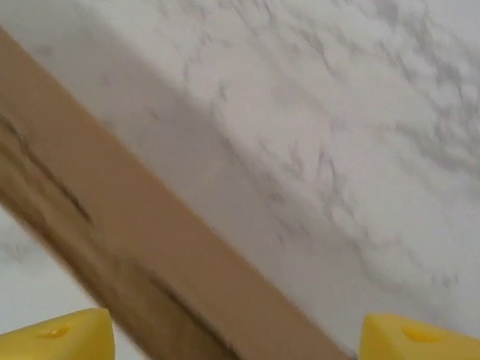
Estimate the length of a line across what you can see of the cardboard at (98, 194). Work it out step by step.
Real size ≈ 4.7 cm
Opposite edges: (49, 247), (134, 158)
Apparent size = √((134 − 49)² + (247 − 158)²) = 123 px
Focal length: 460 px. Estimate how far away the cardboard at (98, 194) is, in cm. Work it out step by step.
Distance from the camera = focal length × real size / apparent size = 460 × 4.7 / 123 = 17.6 cm
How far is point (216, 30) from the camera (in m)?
0.415
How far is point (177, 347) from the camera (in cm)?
16.3
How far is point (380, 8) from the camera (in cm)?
46.3
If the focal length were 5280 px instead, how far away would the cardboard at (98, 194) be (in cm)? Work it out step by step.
Distance from the camera = focal length × real size / apparent size = 5280 × 4.7 / 123 = 201.8 cm
